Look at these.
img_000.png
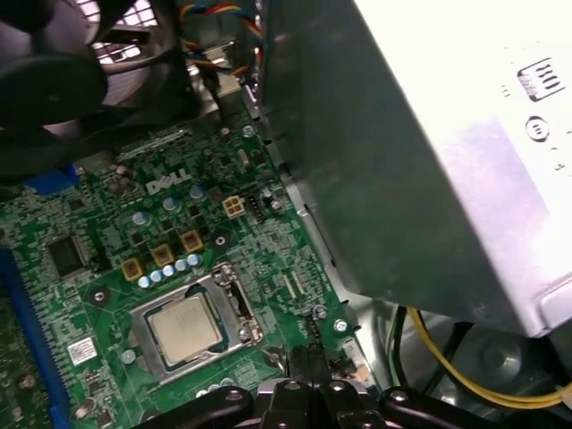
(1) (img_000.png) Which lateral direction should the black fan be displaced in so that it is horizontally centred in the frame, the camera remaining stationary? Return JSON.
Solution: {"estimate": "right"}
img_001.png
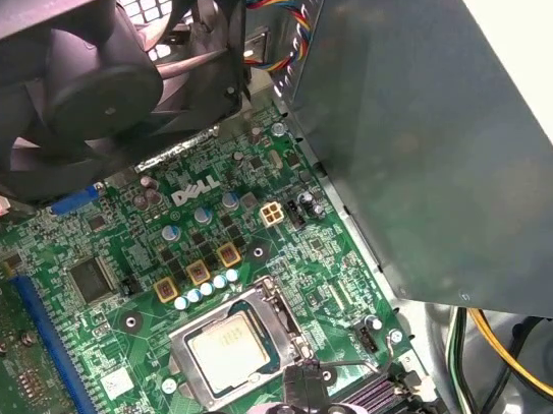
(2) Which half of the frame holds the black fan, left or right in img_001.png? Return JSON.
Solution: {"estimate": "left"}
